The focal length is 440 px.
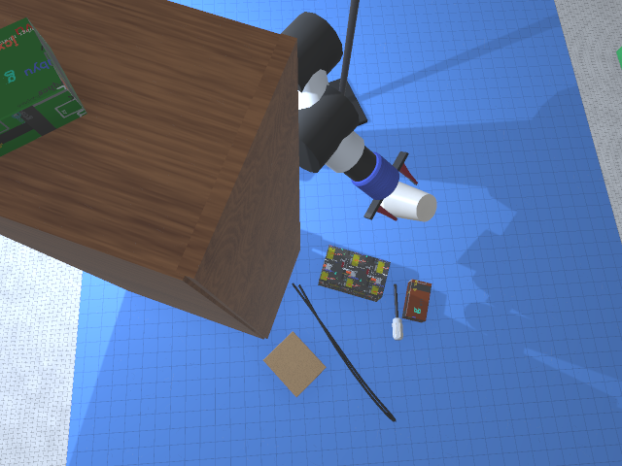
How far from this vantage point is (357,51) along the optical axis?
1.101m

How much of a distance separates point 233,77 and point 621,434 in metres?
0.981

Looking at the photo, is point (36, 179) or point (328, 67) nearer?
point (36, 179)

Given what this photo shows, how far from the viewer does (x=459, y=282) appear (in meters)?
0.937

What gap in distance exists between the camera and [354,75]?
42.57 inches

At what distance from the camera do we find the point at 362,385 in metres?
0.869

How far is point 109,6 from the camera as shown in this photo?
34.7 cm

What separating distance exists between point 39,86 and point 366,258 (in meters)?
0.670

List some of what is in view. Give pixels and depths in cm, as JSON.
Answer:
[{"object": "cup", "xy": [410, 203], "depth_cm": 73.7}, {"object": "box", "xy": [354, 273], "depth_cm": 86.7}, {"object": "screwdriver", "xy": [397, 320], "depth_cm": 89.3}]

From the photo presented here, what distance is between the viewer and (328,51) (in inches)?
24.18

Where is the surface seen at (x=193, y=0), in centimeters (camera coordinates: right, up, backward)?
(-30.0, 59.6, -113.7)

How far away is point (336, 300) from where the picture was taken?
921 mm

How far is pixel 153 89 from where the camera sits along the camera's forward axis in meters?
0.326

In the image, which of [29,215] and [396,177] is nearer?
[29,215]

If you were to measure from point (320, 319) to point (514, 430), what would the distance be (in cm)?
42.8

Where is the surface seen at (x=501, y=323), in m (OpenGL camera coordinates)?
(0.393, -0.187, -0.914)

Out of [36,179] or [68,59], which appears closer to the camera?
[36,179]

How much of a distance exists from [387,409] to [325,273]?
0.946ft
